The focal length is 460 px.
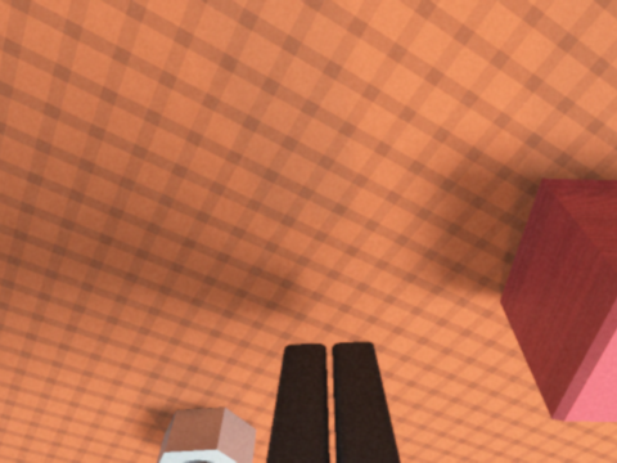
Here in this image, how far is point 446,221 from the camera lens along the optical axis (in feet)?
0.33

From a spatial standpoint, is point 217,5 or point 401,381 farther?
point 401,381

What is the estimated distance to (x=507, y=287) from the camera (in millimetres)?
108

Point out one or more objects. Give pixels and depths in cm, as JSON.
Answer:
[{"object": "nut", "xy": [207, 437], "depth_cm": 13.4}]

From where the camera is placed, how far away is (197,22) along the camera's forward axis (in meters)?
0.08

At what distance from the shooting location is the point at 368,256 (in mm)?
107

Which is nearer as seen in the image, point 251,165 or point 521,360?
point 251,165

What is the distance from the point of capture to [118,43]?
0.266 feet

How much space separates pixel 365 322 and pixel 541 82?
6.8cm

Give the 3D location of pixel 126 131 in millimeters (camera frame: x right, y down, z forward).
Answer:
(-35, -19, 91)

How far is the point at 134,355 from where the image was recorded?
12.9cm

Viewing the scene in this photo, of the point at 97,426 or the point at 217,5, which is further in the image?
the point at 97,426

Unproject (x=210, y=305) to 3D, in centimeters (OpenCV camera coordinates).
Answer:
(-2.4, 1.8, 11.7)

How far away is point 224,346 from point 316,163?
6.0 centimetres

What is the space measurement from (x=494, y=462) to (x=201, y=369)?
10.7 centimetres

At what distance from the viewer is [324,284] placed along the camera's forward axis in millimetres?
112

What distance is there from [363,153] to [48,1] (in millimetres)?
59

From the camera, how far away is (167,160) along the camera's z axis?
0.09 m
